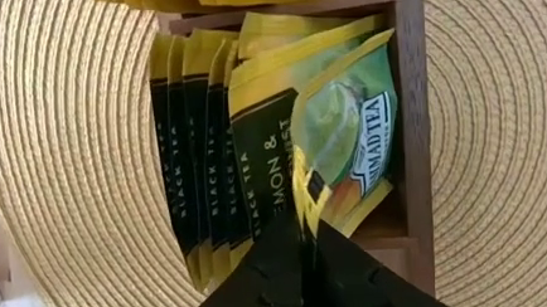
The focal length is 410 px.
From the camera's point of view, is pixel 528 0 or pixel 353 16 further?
pixel 528 0

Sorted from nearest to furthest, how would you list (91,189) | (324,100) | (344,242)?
(344,242)
(324,100)
(91,189)

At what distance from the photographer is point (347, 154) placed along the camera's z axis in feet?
0.359

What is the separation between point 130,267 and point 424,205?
149 mm

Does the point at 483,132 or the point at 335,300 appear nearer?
the point at 335,300

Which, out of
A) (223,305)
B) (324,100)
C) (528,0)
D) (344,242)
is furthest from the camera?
(528,0)

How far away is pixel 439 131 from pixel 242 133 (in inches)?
4.08

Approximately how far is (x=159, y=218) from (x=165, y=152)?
101 mm

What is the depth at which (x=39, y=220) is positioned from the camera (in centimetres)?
20.7

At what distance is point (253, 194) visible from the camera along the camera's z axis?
103 millimetres

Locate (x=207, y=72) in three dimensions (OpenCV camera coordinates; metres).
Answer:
(-0.017, -0.020, 0.102)

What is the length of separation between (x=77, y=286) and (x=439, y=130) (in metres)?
0.196

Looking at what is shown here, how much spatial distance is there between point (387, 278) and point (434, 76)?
0.118m

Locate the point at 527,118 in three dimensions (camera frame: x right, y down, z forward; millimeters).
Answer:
(102, -14, 165)

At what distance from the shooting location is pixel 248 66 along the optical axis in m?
0.101

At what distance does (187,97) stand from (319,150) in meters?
0.036

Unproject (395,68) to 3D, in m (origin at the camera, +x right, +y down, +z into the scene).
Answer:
(0.034, -0.024, 0.116)

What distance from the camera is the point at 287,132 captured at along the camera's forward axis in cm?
10.3

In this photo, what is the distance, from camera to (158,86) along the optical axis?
102 millimetres

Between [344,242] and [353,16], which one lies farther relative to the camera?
[353,16]

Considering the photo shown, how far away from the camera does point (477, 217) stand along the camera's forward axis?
0.580 ft

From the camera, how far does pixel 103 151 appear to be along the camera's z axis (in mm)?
193

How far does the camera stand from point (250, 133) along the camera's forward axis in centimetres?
10.1
